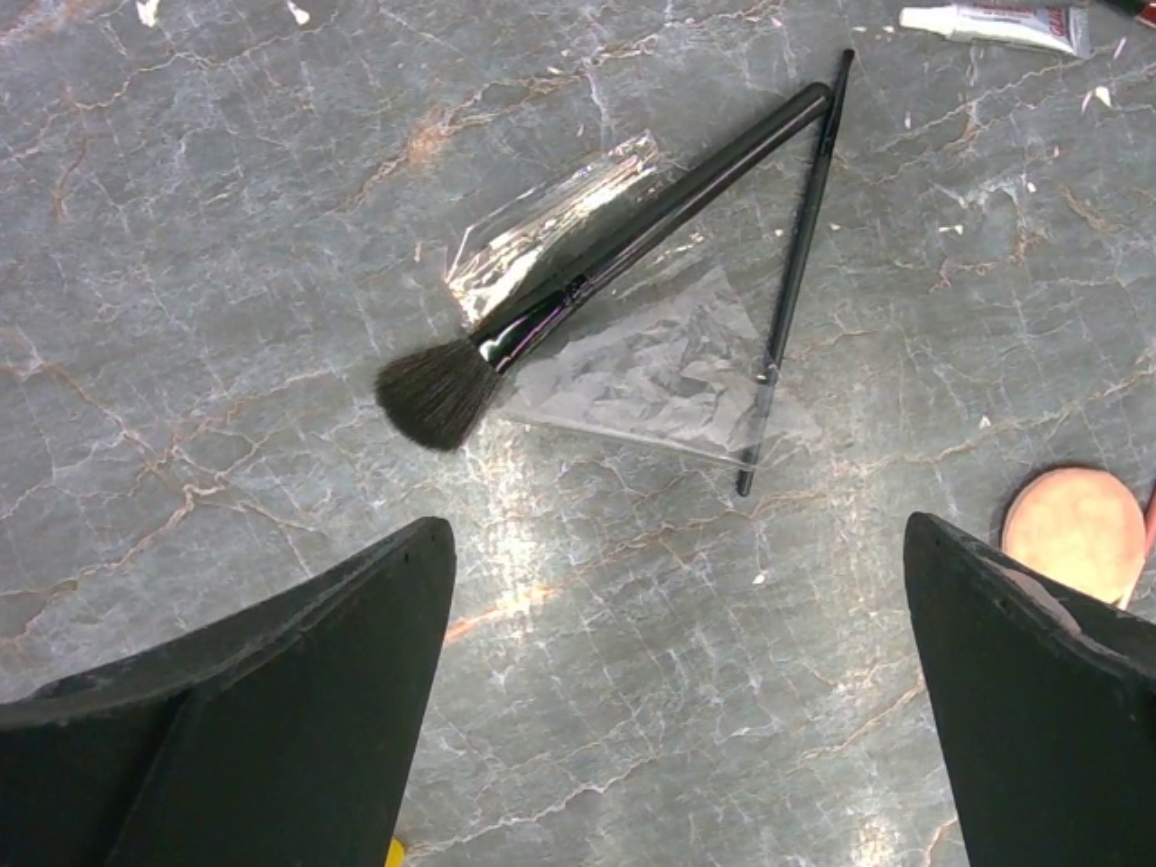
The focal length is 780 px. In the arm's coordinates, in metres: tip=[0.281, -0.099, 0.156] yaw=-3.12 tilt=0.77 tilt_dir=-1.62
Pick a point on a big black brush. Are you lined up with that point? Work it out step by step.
Big black brush: at (436, 387)
Going straight down, the gripper lands at: (651, 440)
Error right in the picture ≈ -0.074 m
Error up in the picture ≈ 0.022 m
Picture right, in the arm's axes = (cos(yaw), sin(yaw)) = (cos(-3.12), sin(-3.12)) = (-1.000, -0.022)
Picture up, in the arm's axes = (-sin(yaw), cos(yaw)) = (0.022, -1.000)
Move = error right × picture right + error up × picture up = -0.074 × (-1.000, -0.022) + 0.022 × (0.022, -1.000) = (0.074, -0.020) m
Goal = tip + move = (0.281, -0.099) + (0.074, -0.020) = (0.355, -0.119) m
Distance to move = √(0.074² + (-0.020)²) = 0.077 m
Lined up (within 0.02 m)? 0.077 ≥ 0.02, so no
